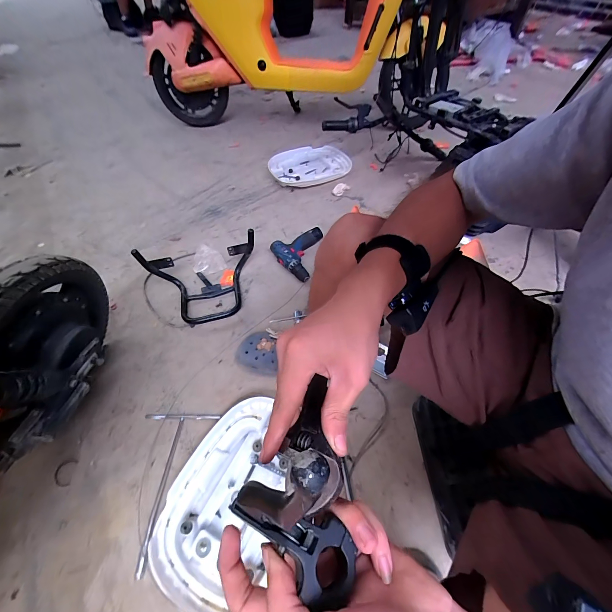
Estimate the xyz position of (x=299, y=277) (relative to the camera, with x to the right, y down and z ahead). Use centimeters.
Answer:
(-2.0, -9.1, 90.7)

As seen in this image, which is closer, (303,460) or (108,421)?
(303,460)

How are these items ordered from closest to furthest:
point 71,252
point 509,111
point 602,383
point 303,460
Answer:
point 303,460
point 602,383
point 71,252
point 509,111

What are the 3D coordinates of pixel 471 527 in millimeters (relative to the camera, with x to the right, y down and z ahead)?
(206, 275, 352)

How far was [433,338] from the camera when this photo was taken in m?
0.38

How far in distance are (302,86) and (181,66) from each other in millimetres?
576

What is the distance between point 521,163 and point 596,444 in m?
0.27

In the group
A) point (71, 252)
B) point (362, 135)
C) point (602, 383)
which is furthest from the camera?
point (362, 135)

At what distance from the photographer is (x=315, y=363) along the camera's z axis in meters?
0.21

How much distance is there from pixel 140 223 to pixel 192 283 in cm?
40.9

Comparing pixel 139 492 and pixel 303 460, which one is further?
pixel 139 492

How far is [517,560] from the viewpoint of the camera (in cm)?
28.3

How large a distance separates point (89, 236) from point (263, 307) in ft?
2.56

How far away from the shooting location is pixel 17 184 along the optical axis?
1311 mm

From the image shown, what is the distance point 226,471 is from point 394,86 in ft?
5.77

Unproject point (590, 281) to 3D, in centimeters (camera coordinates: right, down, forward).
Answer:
(23.6, -2.0, 23.5)

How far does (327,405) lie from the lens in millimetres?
220

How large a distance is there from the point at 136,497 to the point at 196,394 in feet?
0.73

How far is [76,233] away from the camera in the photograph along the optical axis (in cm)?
109.6

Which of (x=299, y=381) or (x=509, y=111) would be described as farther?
(x=509, y=111)

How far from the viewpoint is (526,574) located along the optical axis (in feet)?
0.89

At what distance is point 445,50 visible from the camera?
1.05 m

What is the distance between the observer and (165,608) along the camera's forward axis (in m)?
0.49
